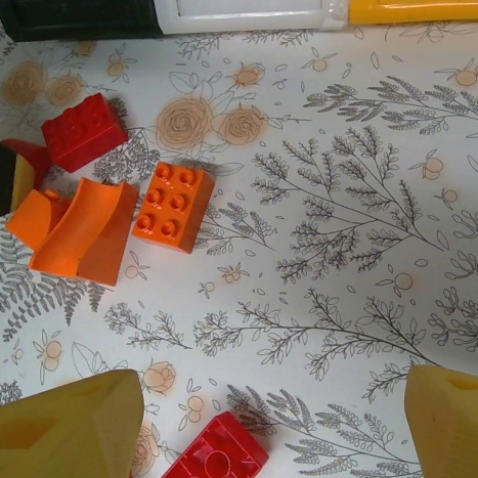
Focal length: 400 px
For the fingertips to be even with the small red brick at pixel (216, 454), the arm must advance 6 centimetres.
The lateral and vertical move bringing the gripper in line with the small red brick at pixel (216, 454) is 3 centimetres to the left and 10 centimetres down.
